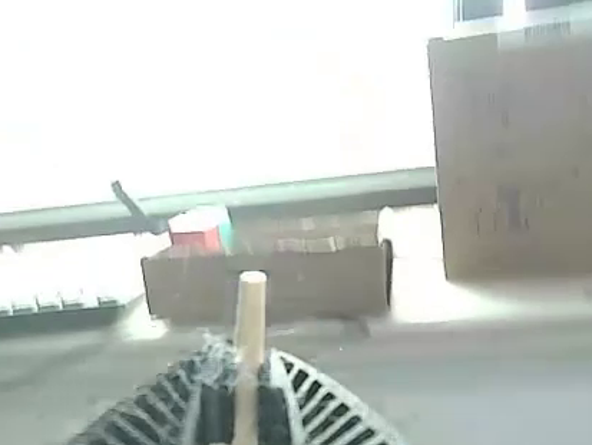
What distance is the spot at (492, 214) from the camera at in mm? 493
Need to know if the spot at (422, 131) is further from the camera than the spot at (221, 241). yes
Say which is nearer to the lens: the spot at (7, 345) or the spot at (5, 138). spot at (7, 345)
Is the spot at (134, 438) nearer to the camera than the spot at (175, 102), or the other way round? spot at (134, 438)
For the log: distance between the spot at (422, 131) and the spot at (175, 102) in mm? 305
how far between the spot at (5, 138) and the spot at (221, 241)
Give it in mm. 469
